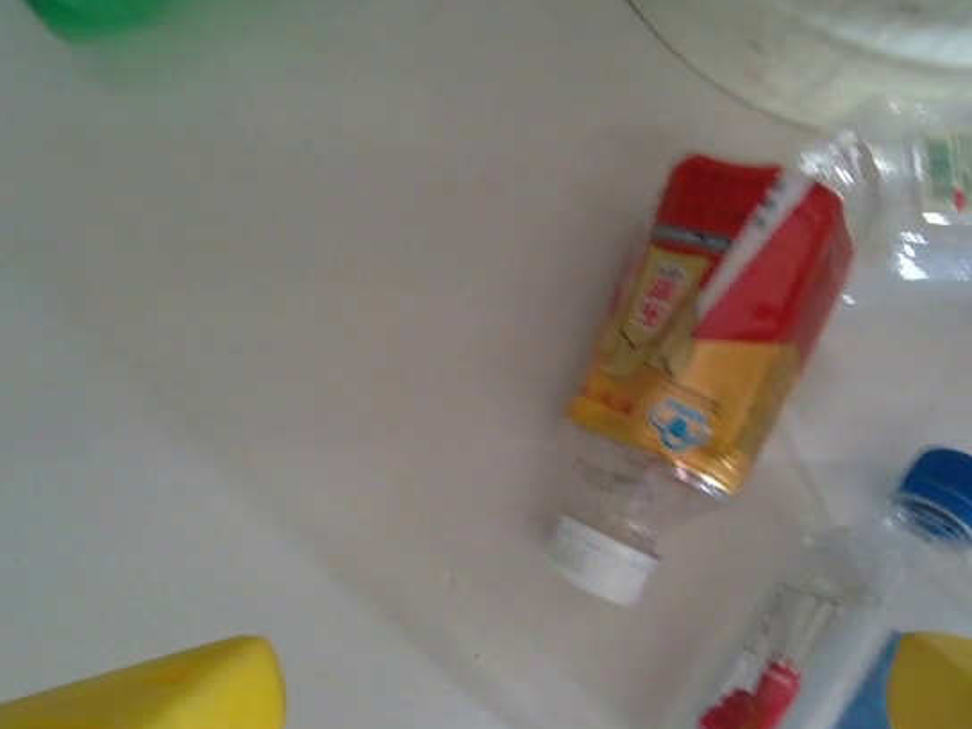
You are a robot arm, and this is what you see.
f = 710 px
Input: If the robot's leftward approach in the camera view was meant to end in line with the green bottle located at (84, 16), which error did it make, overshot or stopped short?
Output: stopped short
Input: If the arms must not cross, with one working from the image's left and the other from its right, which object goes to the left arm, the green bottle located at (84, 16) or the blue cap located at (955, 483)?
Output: the green bottle
